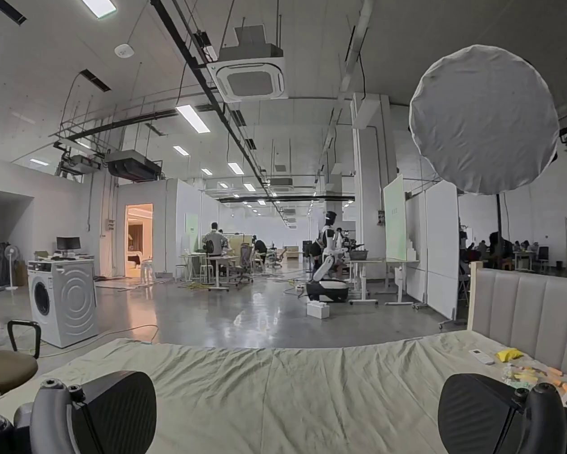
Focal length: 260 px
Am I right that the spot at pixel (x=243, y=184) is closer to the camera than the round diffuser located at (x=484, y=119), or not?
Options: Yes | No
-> No
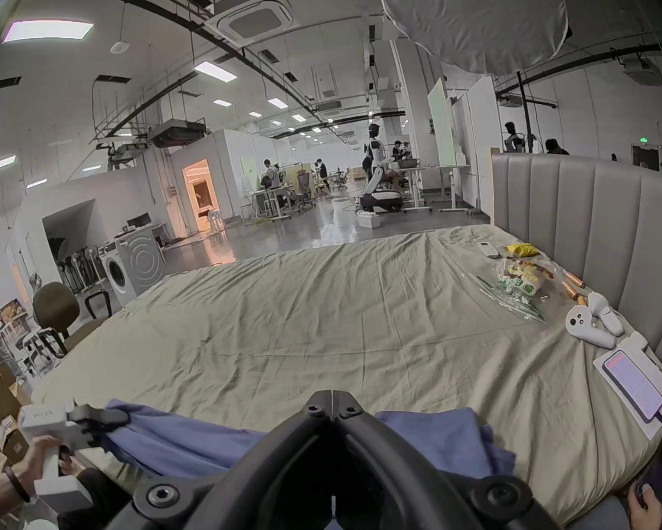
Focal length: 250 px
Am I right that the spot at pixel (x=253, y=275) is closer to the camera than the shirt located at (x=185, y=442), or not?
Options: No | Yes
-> No
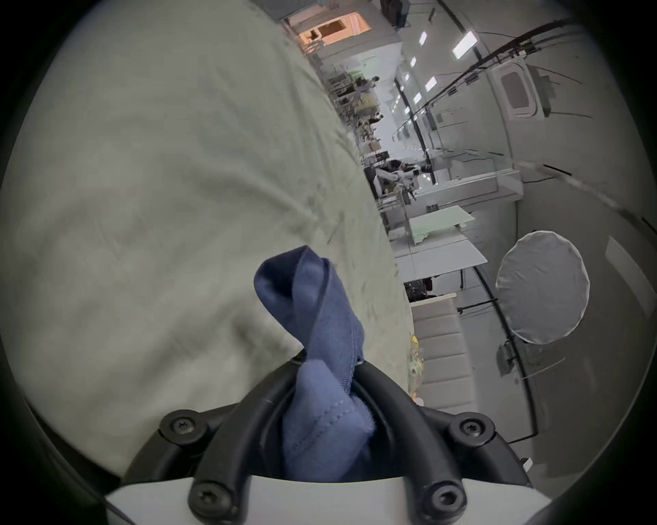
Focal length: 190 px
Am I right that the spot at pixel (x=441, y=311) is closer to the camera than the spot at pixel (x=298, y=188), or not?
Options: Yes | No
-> No
